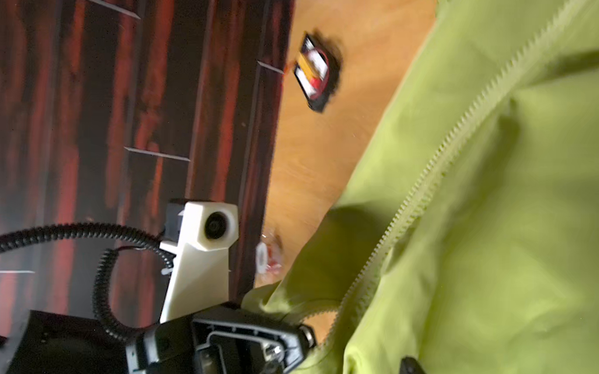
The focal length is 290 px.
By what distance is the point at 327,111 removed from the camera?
446mm

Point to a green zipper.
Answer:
[445, 161]

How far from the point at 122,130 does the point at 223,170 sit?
0.20m

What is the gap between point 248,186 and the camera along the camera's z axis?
2.361ft

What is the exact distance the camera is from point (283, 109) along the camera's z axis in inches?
24.72

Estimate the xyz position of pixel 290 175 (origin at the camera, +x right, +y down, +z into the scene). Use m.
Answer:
(-0.012, -0.019, 0.549)

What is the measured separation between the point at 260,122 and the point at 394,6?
1.420 feet

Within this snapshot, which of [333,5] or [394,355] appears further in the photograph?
[333,5]

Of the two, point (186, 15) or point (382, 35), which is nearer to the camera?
point (382, 35)

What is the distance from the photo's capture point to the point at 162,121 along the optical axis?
0.64 meters

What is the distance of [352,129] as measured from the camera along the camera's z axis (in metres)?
0.38

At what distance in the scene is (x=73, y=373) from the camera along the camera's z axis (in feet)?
0.69

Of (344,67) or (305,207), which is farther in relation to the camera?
(305,207)

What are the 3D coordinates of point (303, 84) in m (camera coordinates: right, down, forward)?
(0.011, -0.158, 0.499)

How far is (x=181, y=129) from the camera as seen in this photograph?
65.4cm

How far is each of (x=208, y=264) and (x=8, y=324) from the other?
22.87 inches

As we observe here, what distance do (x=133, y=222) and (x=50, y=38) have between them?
1.041ft

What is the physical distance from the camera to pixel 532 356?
0.12m
